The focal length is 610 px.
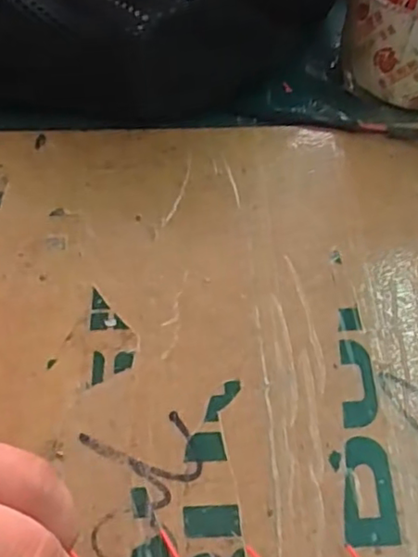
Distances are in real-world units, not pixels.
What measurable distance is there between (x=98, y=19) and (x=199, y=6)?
0.146 ft

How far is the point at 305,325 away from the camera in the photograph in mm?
242

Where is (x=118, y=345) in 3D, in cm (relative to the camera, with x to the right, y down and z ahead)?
(-3.5, 2.6, 24.0)

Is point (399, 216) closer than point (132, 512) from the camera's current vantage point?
No

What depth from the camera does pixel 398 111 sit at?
0.314 meters

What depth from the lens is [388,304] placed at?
0.808ft

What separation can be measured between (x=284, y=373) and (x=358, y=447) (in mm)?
39

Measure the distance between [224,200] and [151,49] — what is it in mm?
74

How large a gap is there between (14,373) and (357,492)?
5.23 inches

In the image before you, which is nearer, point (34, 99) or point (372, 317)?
point (372, 317)

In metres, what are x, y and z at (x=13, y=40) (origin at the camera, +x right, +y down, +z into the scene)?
(-0.087, -0.106, 0.287)

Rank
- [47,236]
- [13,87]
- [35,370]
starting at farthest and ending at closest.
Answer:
[13,87] > [47,236] > [35,370]

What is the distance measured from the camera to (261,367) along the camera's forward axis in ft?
0.765

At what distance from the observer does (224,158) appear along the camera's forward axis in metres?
0.294

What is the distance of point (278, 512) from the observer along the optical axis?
0.666 ft

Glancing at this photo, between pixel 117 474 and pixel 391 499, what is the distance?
0.095 m

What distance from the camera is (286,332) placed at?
0.792 ft

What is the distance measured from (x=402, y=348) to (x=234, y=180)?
11.0 centimetres

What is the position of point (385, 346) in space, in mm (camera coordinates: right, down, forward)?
(69, 26, 236)

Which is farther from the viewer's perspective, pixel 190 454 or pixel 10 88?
pixel 10 88

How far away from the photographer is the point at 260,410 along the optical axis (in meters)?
0.223

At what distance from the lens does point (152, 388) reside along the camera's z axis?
230 mm

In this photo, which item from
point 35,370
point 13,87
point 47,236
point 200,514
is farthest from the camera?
point 13,87
